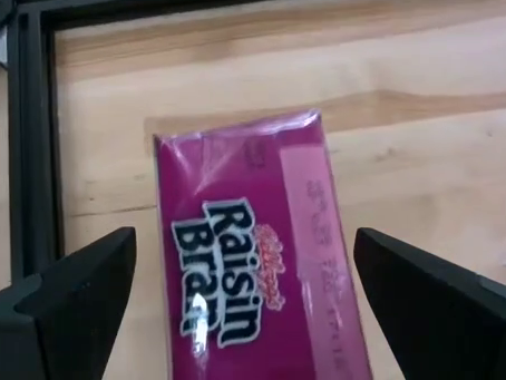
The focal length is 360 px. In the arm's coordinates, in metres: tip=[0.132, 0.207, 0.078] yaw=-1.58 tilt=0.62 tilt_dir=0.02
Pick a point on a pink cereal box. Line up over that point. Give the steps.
Pink cereal box: at (247, 256)
Spot straight below the gripper: (250, 245)
Gap right in the picture ≈ -0.003 m
Gap up in the picture ≈ -0.005 m
Picture right, in the arm's axes = (cos(yaw), sin(yaw)) = (cos(-1.58), sin(-1.58)) = (-0.009, -1.000)
Picture up, in the arm's axes = (-sin(yaw), cos(yaw)) = (1.000, -0.009)
Move = gap right × picture right + gap up × picture up = -0.003 × (-0.009, -1.000) + (-0.005) × (1.000, -0.009) = (-0.005, 0.003) m
Goal = tip + move = (0.132, 0.207) + (-0.005, 0.003) = (0.127, 0.210) m
Distance to move = √((-0.005)² + 0.003²) = 0.006 m
Already lined up (within 0.02 m)? 0.006 < 0.02, so yes
